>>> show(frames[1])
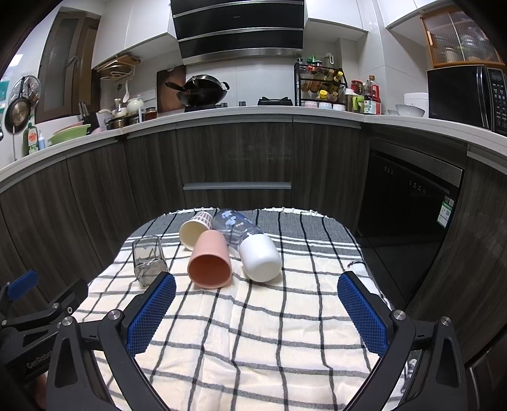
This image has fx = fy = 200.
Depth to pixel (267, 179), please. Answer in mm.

987 mm

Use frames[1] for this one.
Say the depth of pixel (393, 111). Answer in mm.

704 mm

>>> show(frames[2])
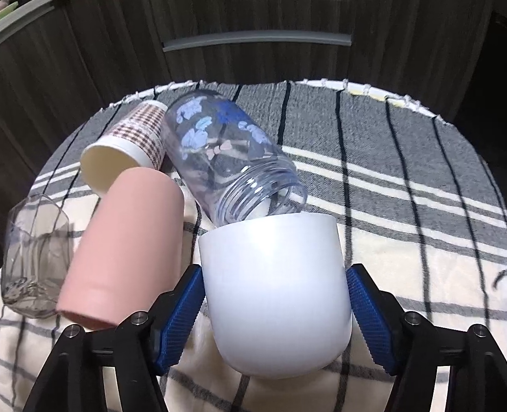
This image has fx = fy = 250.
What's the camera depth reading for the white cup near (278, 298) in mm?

84 mm

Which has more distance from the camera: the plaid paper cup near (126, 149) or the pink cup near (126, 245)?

the plaid paper cup

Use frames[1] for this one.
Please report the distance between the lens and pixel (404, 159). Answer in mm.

545 mm

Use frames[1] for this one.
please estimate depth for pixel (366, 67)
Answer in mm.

865 mm

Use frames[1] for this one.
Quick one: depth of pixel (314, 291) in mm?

305 mm

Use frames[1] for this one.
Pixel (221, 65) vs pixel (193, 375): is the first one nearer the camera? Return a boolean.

false

